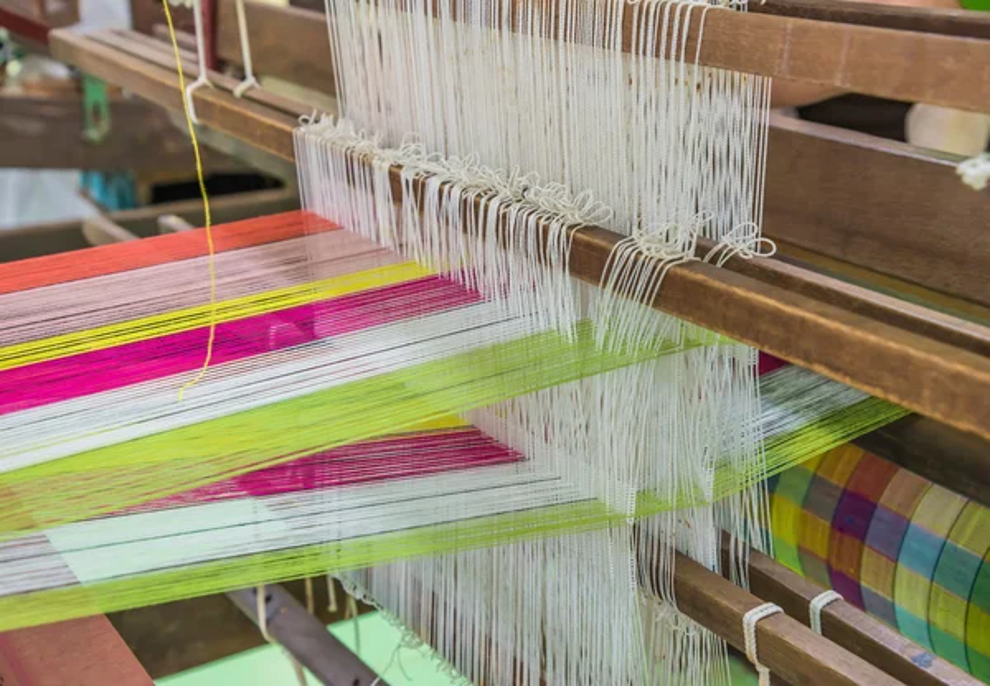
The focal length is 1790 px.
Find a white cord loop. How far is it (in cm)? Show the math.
Location: (741, 244)
Edges: (705, 256), (773, 241)
Span in the image = sqrt((773 - 705)^2 + (256 - 241)^2) = 70 px
Actual span ≈ 4.5 cm
Depth = focal length * actual span / span in the image = 1790 * 4.5 / 70 = 115.1 cm
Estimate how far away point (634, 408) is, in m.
1.258
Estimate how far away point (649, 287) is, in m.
1.169
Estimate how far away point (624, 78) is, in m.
1.188
